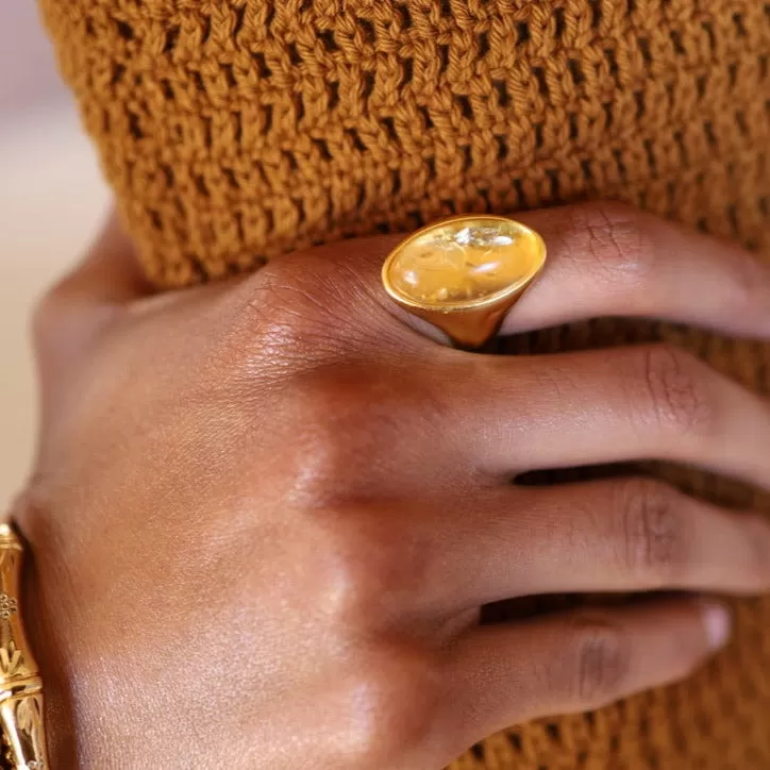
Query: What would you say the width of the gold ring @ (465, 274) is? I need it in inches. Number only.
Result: 0.9
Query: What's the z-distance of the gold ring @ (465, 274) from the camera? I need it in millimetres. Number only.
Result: 192
